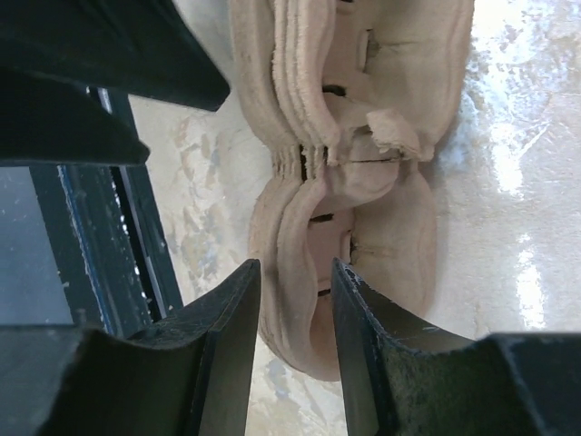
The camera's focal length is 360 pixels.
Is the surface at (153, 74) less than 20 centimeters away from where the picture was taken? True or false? true
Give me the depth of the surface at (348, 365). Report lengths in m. 0.097
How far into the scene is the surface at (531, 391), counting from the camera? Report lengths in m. 0.030
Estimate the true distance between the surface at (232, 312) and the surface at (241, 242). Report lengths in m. 0.195
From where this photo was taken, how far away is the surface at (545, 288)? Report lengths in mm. 201
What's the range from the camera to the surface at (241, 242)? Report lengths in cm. 28.2
